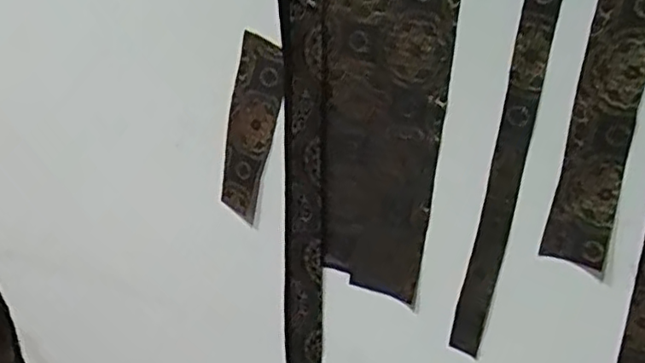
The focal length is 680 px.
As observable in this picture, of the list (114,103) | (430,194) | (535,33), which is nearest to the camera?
(535,33)

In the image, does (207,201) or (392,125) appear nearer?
(392,125)

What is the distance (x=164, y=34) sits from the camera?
0.686m

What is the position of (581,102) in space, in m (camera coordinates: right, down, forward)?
(0.196, -0.060, 0.512)

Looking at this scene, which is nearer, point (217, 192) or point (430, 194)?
point (430, 194)

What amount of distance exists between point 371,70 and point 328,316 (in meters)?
0.253

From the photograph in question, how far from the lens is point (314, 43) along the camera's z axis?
574mm

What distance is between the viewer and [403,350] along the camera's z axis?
0.640 meters

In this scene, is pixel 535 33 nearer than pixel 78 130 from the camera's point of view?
Yes

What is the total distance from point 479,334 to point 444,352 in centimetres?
3.7

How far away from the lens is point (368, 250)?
0.619 meters

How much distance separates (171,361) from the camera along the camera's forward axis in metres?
0.780

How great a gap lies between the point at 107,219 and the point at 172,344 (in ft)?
0.526

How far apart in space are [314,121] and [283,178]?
67 millimetres

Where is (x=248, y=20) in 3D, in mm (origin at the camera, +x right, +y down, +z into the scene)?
(-65, -142, 597)

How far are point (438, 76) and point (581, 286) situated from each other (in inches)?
8.29

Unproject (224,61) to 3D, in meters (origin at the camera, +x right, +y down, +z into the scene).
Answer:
(-0.091, -0.112, 0.630)

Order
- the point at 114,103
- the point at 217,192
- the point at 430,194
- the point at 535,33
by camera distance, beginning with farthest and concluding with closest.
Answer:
the point at 114,103
the point at 217,192
the point at 430,194
the point at 535,33

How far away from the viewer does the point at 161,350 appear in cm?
77.8

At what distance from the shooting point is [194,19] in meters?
0.653

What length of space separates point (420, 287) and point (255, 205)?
0.173 m

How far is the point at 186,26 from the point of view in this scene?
661 millimetres

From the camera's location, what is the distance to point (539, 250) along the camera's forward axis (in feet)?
1.882
